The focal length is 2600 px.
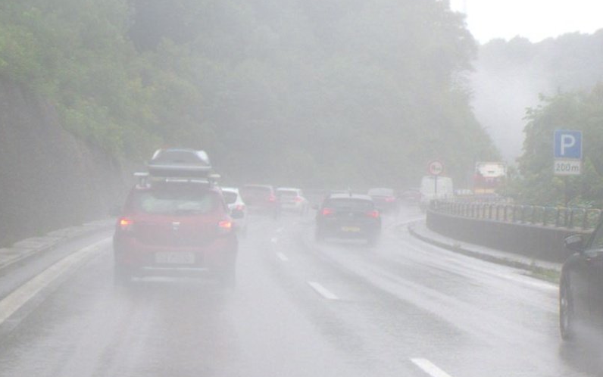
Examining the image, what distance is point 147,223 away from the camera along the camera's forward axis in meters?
34.8

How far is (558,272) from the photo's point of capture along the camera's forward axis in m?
49.6

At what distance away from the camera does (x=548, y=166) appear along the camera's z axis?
54524 mm

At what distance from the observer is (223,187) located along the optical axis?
3523 cm

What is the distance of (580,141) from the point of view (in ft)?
178
